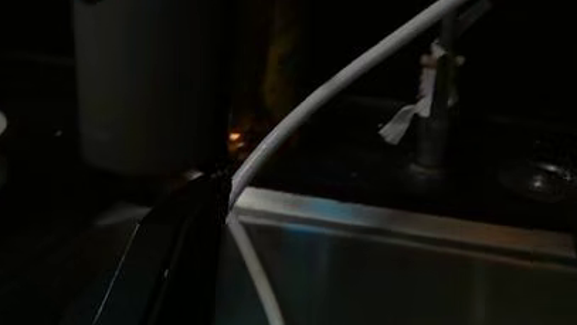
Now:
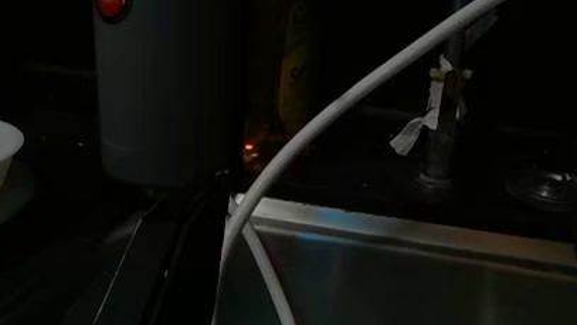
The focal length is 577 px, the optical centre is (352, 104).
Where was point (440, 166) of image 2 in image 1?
[432, 154]
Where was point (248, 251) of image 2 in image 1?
[233, 243]
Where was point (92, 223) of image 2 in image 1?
[70, 212]
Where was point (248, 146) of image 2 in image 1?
[234, 136]
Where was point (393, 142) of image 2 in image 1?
[383, 131]
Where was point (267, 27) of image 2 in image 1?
[254, 11]
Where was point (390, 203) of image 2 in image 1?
[380, 193]
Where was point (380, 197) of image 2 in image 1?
[370, 187]
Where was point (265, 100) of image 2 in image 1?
[252, 86]
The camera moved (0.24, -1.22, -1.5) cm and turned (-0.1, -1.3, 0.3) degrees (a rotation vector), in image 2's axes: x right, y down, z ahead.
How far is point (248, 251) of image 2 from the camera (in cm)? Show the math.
Match in image 1: (233, 243)
Lens distortion: small
With the camera's turn undone = (233, 243) rotated by (0.1, 1.3, -0.3) degrees = (247, 242)
Parallax in y = 242 - 251 = -9 px, too small to triangulate
Estimated depth ≈ 49.4 cm
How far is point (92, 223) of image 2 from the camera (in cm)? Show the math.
Match in image 1: (70, 212)
Lens distortion: small
With the camera's turn undone = (70, 212) rotated by (0.1, 1.3, -0.3) degrees = (87, 211)
Parallax in y = 211 - 223 = -12 px
Pixels from centre = 211 - 104 = 107 px
Depth = (focal length · move down - pixels from centre · move ahead) / parallax = (577 · (-1.22) - 107 · (-1.5)) / (-12) = (-703.94 - (-160.5)) / (-12) = -543.44 / (-12) = 45.3 cm
